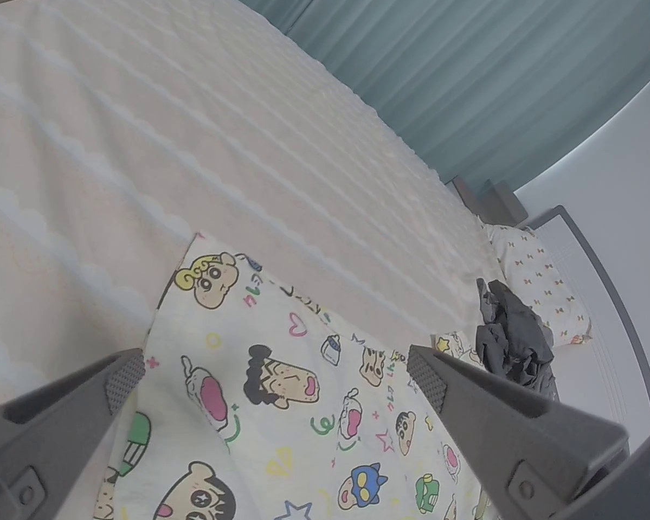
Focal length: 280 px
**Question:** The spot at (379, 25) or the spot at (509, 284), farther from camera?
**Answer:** the spot at (509, 284)

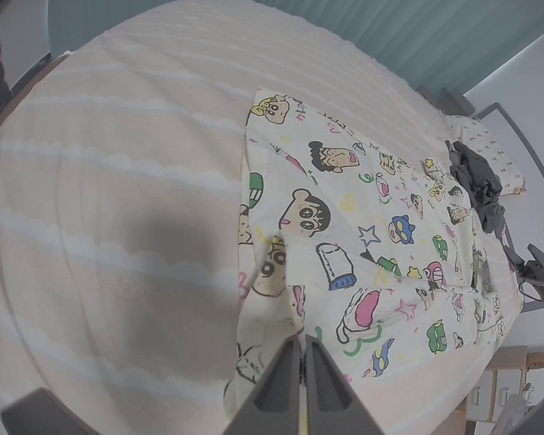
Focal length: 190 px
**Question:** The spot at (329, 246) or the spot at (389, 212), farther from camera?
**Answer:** the spot at (389, 212)

